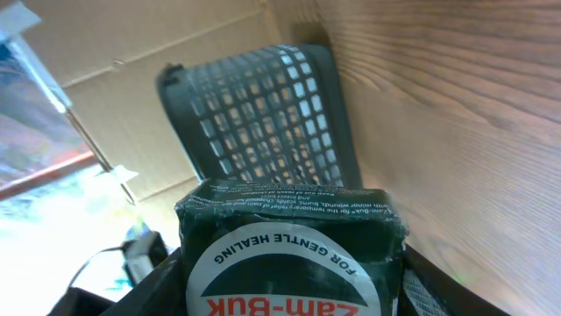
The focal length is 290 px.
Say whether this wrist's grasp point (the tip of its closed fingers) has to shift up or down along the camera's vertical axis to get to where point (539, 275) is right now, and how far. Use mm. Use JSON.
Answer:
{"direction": "down", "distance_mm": 69}

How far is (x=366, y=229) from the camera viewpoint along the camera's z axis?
0.069 m

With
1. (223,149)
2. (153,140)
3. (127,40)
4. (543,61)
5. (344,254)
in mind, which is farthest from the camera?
(153,140)

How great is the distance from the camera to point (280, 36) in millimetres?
727

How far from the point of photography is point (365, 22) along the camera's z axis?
343mm

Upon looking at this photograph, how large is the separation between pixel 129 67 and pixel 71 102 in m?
0.197

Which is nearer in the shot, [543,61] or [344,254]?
[344,254]

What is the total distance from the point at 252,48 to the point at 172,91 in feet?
1.512

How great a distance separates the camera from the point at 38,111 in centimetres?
80.9

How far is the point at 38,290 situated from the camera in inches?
38.40

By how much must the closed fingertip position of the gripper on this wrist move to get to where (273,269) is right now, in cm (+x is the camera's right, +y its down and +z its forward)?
(-0.1, -0.6, -2.1)

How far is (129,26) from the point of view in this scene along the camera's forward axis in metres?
0.764

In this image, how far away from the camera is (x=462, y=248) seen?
1.121 feet

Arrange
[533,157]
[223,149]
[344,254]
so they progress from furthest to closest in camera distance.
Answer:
1. [223,149]
2. [533,157]
3. [344,254]

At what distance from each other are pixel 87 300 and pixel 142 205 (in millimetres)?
673

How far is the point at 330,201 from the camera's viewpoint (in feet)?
0.257

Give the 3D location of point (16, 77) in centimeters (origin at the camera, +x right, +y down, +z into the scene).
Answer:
(-72.4, -21.9, 78.0)

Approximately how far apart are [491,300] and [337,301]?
0.372m

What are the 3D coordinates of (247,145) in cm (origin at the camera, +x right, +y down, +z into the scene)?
(-4.9, -1.9, 46.3)

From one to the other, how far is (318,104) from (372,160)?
13.6 cm

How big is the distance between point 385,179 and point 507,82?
291 millimetres

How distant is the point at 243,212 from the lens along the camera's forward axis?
0.074 metres

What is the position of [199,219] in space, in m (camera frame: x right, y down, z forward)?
(-0.021, 0.017, 0.076)

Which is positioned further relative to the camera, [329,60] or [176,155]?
[176,155]

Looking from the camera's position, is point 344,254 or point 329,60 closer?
point 344,254

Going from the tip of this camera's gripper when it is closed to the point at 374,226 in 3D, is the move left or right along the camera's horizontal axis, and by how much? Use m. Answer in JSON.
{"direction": "right", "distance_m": 0.024}

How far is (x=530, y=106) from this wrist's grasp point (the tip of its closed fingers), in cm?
21.1
